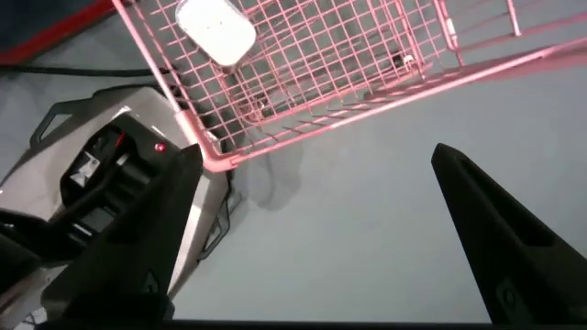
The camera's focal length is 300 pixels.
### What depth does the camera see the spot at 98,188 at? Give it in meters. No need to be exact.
It's about 0.73 meters away.

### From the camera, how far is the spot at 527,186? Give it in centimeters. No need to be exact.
It's roughly 114 centimeters from the lens.

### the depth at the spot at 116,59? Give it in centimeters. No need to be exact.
The spot at 116,59 sits about 100 centimeters away.

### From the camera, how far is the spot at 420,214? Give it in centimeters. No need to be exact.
Estimated at 115 centimeters.

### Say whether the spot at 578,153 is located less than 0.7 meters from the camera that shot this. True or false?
False.

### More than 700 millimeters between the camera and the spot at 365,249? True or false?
True.

